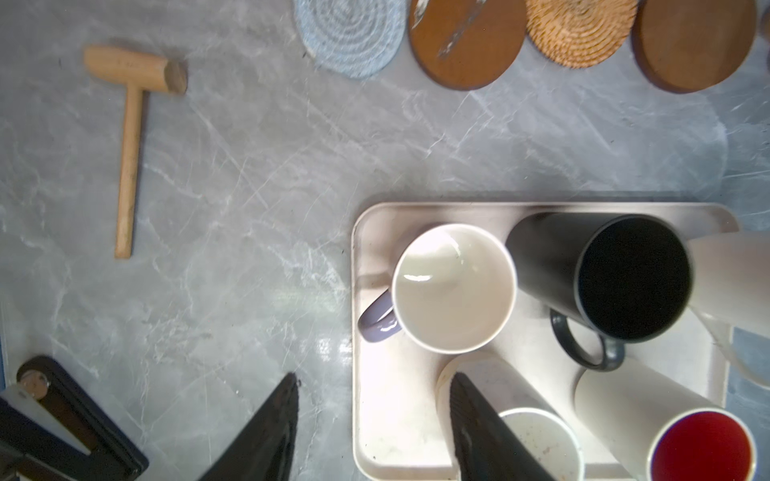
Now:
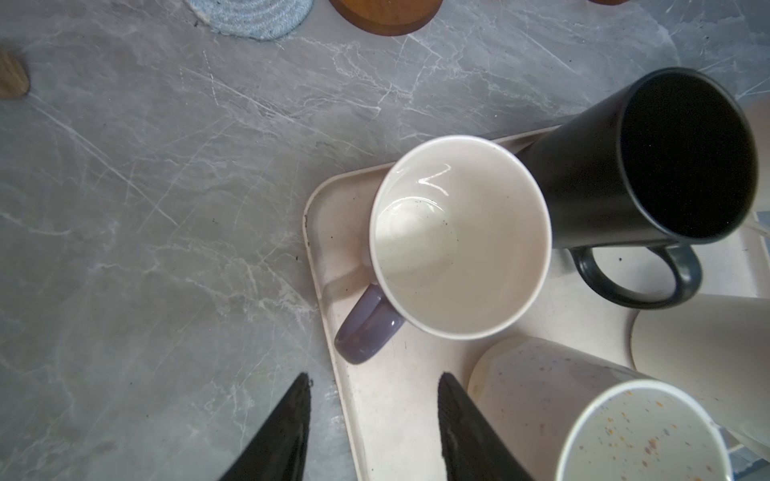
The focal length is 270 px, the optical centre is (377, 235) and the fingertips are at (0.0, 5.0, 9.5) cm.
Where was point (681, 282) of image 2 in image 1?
[607, 357]
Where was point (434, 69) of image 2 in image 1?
[484, 127]
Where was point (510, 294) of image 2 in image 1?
[479, 329]
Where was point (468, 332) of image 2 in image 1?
[440, 347]
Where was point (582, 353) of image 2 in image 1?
[522, 380]
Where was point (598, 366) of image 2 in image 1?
[523, 392]
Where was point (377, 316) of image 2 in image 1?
[389, 316]
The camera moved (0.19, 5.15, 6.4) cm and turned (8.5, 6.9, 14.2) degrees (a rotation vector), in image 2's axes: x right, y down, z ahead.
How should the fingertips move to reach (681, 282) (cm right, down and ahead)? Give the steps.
Same point in image 1: (607, 357)
Lens distortion: small
Without the rotation = (607, 357) rotated by (-8.5, -6.9, -14.2) degrees = (594, 337)
Shift in x = 594 - 681 = -87 px
Pixels from centre = 594 - 377 = 217 px
Depth = (focal length * move right - pixels from centre * move ahead) / shift = (270 * 0.19 - 217 * 6.4) / (-87) = (51.3 - 1388.8) / (-87) = -1337.5 / (-87) = 15.4 cm
Right of the camera ~ 17.4 cm
Down from the camera ~ 2.5 cm
Offset = (right, down, depth) - fingertips = (17.4, 2.5, 15.4) - (0.0, 5.0, 9.5) = (17.4, -2.5, 5.9) cm
Between the fingers? no
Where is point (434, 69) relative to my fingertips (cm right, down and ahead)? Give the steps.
Same point in image 1: (484, 127)
Lens distortion: small
Without the rotation = (484, 127) rotated by (-8.5, -6.9, -14.2) degrees = (422, 157)
Shift in y = 157 - 69 = 88 px
Pixels from centre = 157 - 235 = -78 px
Depth = (focal length * move down - pixels from centre * move ahead) / shift = (270 * 5.15 - (-78) * 6.4) / 88 = (1390.5 - (-499.2)) / 88 = 1889.7 / 88 = 21.5 cm
Right of the camera ~ 4.6 cm
Down from the camera ~ -12.4 cm
Offset = (right, down, depth) - fingertips = (4.6, -12.4, 21.5) - (0.0, 5.0, 9.5) = (4.6, -17.4, 12.0) cm
Between the fingers? no
